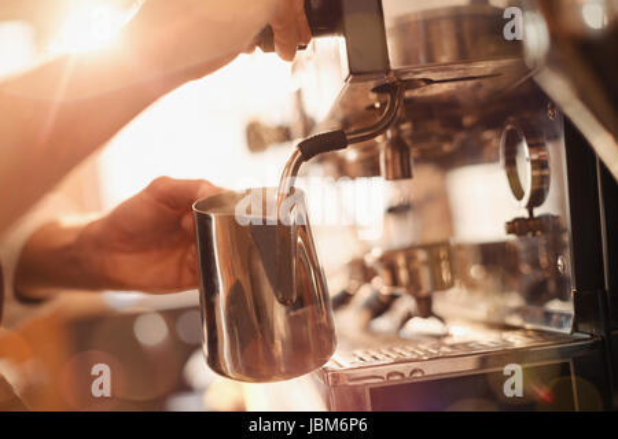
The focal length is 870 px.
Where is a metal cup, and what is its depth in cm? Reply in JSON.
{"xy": [261, 287], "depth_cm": 52.0}
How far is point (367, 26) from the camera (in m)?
0.529
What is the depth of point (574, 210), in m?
0.590
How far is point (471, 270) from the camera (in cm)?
77.7
